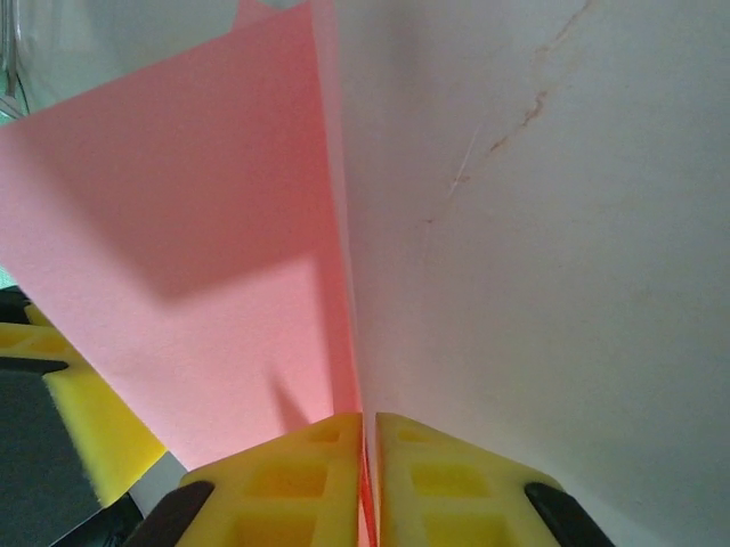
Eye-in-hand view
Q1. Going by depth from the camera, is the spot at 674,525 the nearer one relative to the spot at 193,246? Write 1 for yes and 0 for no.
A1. 1

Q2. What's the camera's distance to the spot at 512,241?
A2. 86 mm

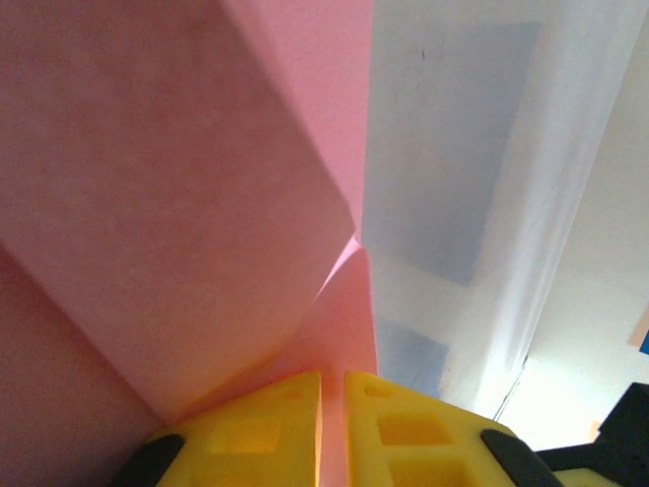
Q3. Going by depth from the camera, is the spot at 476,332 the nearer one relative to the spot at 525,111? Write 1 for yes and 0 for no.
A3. 0

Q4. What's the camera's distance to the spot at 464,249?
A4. 171 mm

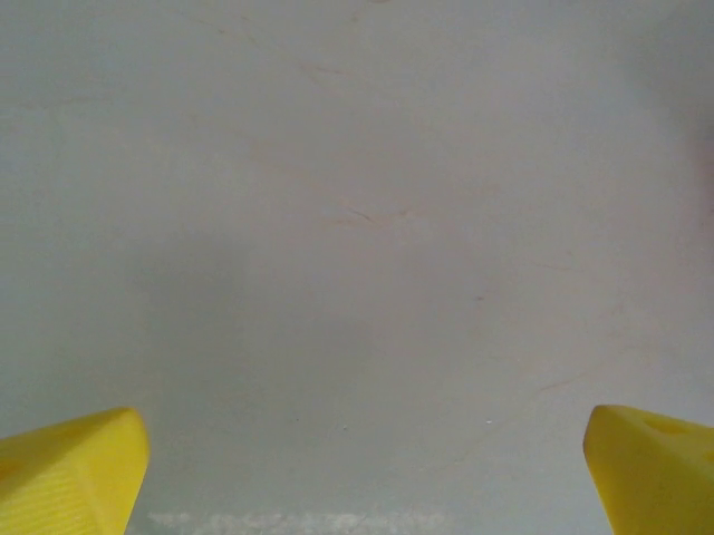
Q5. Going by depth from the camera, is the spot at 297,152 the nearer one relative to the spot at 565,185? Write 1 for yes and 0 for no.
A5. 1

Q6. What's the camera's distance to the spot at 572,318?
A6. 173 mm

